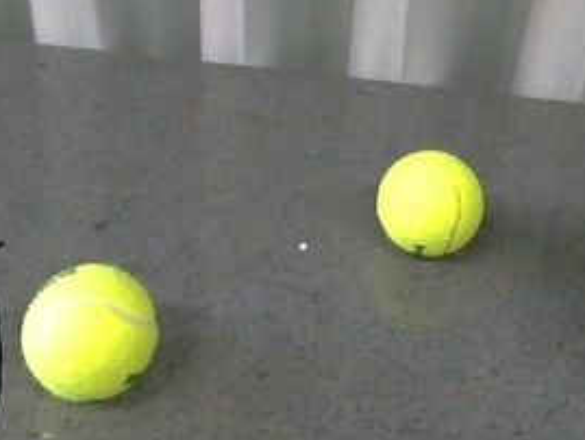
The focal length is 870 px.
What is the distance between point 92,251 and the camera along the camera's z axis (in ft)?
1.808

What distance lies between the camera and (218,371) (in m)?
0.474

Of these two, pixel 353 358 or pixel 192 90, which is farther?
pixel 192 90

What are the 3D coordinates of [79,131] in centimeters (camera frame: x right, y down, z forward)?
(-16.7, -6.9, 67.2)

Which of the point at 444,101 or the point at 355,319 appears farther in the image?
the point at 444,101

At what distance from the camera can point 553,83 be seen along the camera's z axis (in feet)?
2.445

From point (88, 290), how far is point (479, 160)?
34.8cm

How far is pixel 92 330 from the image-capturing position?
1.396ft

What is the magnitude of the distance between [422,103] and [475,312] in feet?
0.868

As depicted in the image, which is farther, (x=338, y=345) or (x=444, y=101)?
(x=444, y=101)

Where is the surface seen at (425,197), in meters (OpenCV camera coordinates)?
(0.081, -0.015, 0.537)

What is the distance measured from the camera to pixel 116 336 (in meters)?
0.431

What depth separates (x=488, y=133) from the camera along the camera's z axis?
0.701 metres

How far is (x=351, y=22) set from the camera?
2.452ft

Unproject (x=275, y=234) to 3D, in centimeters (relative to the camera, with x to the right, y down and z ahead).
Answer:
(-1.2, 0.9, 57.7)

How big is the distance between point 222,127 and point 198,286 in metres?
0.196

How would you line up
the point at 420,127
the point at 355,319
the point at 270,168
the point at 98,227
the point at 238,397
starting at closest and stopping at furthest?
the point at 238,397, the point at 355,319, the point at 98,227, the point at 270,168, the point at 420,127

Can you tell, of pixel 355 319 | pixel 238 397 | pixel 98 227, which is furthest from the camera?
pixel 98 227

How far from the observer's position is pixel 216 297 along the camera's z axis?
20.53 inches

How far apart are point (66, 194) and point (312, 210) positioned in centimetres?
17.0

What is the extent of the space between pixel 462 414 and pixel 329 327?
9.0cm

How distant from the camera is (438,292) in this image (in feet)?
1.758

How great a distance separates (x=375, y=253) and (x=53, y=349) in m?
0.224
